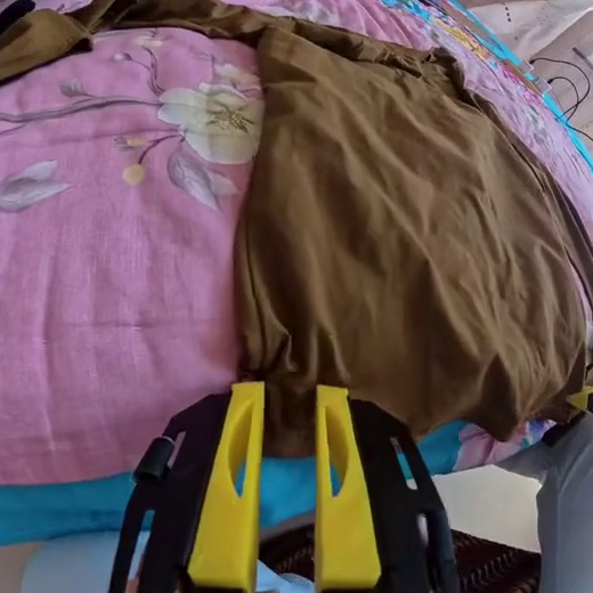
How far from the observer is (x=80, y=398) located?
0.131 m

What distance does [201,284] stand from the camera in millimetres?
173

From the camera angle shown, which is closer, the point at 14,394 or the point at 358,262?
the point at 14,394

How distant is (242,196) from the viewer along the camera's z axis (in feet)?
0.663

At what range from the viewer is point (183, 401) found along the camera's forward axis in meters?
0.151

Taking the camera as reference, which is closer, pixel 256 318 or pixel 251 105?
pixel 256 318

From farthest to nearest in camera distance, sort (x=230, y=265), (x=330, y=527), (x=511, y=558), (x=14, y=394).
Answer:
(x=511, y=558)
(x=230, y=265)
(x=14, y=394)
(x=330, y=527)

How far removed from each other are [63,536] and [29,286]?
0.524ft

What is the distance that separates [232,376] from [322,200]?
12.3 centimetres

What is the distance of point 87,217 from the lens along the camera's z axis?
0.160 meters

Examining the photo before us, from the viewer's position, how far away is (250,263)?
0.610 feet

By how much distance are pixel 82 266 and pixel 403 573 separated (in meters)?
0.186

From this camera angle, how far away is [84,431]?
129 mm

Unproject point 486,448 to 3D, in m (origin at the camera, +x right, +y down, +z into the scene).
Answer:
(0.198, 0.144, 0.269)

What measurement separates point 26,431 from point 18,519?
0.268ft

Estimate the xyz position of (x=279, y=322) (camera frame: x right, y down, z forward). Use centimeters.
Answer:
(-0.9, 1.4, 17.6)

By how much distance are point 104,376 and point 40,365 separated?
0.034 metres

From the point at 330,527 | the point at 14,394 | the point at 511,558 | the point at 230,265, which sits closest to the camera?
the point at 330,527

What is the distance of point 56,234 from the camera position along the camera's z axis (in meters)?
0.150

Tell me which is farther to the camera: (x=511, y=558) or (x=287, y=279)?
(x=511, y=558)

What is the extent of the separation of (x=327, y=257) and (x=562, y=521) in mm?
456

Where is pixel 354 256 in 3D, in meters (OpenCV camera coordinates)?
(0.035, -0.026, 0.201)

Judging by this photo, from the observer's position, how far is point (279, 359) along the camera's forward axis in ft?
0.548
